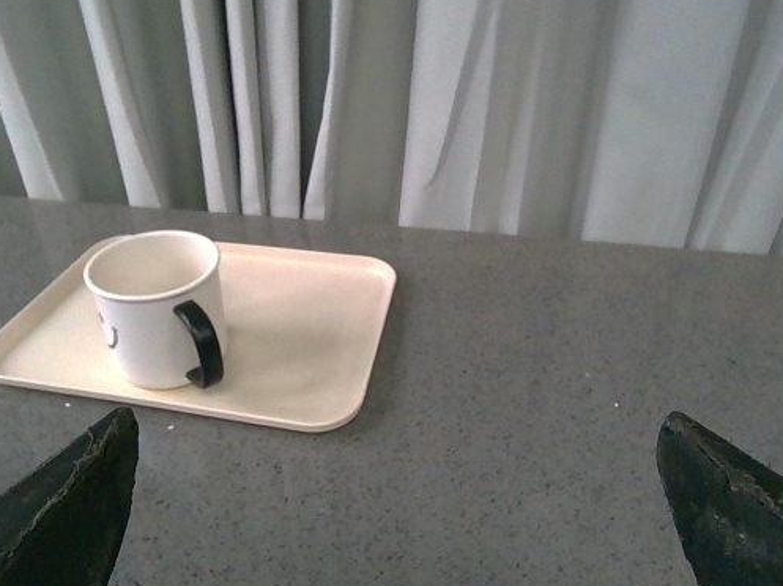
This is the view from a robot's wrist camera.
What is the length of the white mug at [152, 281] at its widest or tallest, whichever is longer?
[A] 85.7 centimetres
[B] 23.1 centimetres
[C] 44.5 centimetres
[D] 12.0 centimetres
[D] 12.0 centimetres
will need to grip the white mug at [152, 281], how wide is it
[A] 17.6 centimetres
[B] 8.3 centimetres
[B] 8.3 centimetres
